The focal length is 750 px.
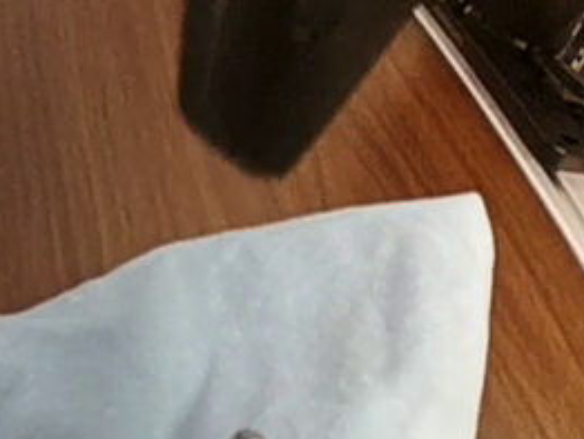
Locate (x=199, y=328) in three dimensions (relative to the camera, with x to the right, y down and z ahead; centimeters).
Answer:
(-2.1, 2.5, 17.0)

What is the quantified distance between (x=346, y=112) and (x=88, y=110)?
0.326 ft

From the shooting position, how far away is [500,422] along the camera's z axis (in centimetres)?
20.3

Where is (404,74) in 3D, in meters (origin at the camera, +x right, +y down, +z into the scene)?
(0.050, -0.064, 0.325)

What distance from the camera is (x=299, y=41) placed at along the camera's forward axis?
3.10 inches

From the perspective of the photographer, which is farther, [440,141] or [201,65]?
[440,141]

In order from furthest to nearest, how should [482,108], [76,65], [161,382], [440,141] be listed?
[482,108]
[440,141]
[76,65]
[161,382]

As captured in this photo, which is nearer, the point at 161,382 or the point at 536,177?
the point at 161,382

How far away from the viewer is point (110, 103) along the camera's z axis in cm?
24.0

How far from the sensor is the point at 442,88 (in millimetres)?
329

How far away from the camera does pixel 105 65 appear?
25.5 cm

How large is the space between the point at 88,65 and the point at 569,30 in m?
0.239

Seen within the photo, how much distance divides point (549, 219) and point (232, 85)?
9.49 inches

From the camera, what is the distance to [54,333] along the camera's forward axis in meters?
0.161

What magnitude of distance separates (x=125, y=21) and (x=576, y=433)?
0.217m

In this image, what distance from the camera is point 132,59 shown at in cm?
26.3

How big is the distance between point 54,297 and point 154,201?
0.052 m

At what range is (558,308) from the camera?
9.80 inches

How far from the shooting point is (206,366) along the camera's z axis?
165mm

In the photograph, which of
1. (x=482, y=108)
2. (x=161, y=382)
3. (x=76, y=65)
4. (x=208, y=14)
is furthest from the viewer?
(x=482, y=108)

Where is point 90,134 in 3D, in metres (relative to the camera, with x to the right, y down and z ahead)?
(-0.062, -0.027, 0.226)

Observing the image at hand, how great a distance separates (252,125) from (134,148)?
0.162 m

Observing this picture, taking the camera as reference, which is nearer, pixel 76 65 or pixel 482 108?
pixel 76 65
